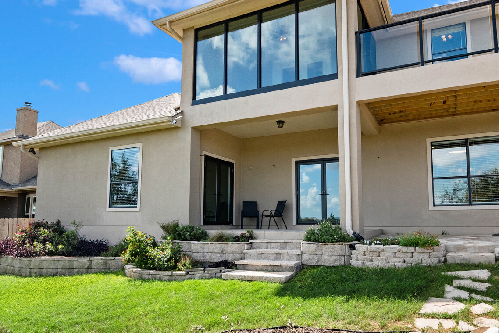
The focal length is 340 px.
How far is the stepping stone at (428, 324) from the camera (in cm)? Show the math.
Edge pixels: (414, 322), (438, 324)
True span: about 24.7 cm
Span in pixels = sqrt((438 - 414)^2 + (324 - 322)^2) = 24 px
Depth = focal length * true span / span in pixels = 340 * 24.7 / 24 = 349.9 cm
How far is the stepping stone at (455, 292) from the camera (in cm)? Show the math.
Edge pixels: (444, 291), (469, 292)
True span: about 30.2 cm
Span in pixels = sqrt((469 - 444)^2 + (292 - 291)^2) = 25 px
Depth = focal length * true span / span in pixels = 340 * 30.2 / 25 = 410.7 cm
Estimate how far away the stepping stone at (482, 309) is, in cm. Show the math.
Edge pixels: (469, 311), (492, 305)
True span: about 25.0 cm
Span in pixels = sqrt((492 - 469)^2 + (311 - 305)^2) = 24 px
Depth = focal length * true span / span in pixels = 340 * 25.0 / 24 = 354.2 cm
